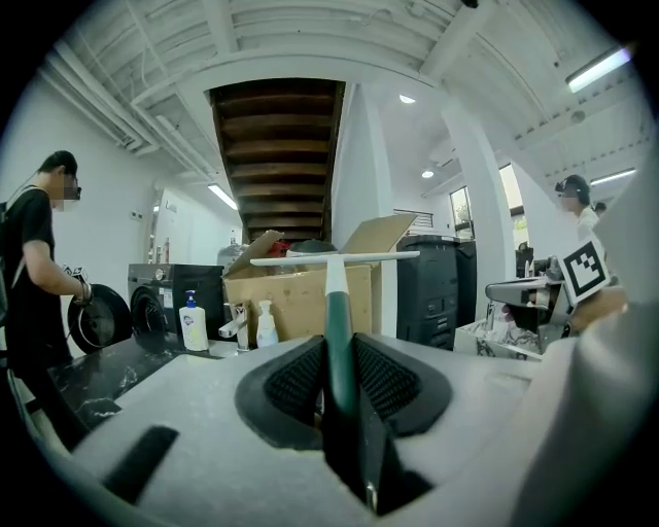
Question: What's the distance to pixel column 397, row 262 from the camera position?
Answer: Pixel column 397, row 262 sits about 40 in away.

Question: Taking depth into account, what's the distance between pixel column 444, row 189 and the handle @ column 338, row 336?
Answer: That's roughly 304 in.

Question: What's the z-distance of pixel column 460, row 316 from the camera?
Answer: It's about 43 in away.

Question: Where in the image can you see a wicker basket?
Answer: I can't find the wicker basket in this picture.

